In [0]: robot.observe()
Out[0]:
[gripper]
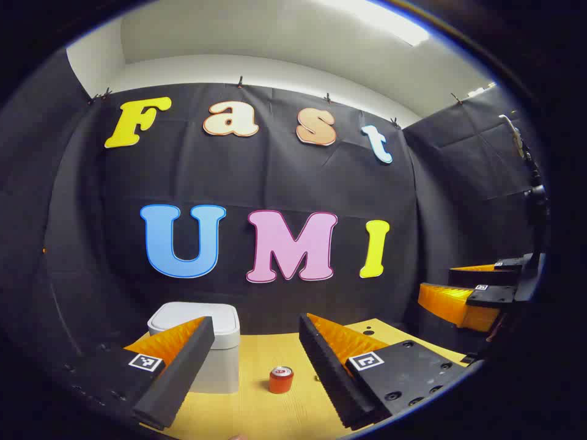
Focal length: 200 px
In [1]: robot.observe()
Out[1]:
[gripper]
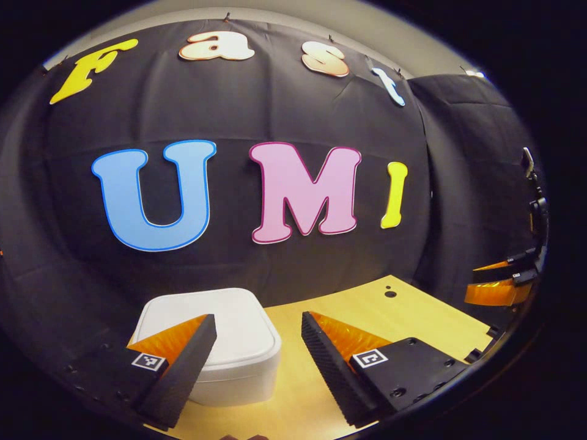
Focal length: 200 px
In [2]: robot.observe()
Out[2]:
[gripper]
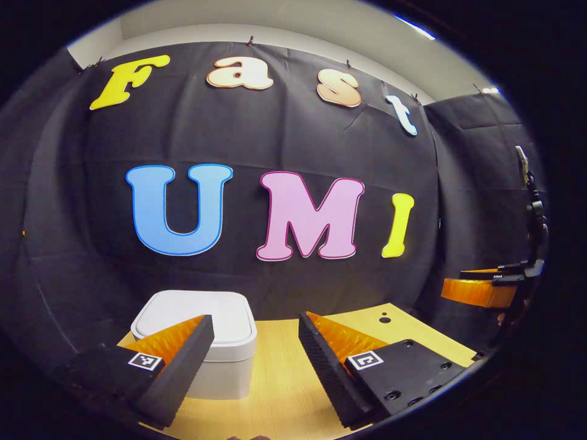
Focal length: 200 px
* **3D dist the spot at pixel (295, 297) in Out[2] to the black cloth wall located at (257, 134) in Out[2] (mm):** 655
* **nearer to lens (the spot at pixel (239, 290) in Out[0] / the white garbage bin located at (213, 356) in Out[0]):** white garbage bin located at (213, 356) in Out[0]
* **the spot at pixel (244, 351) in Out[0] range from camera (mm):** 577
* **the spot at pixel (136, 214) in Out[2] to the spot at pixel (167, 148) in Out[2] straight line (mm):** 257
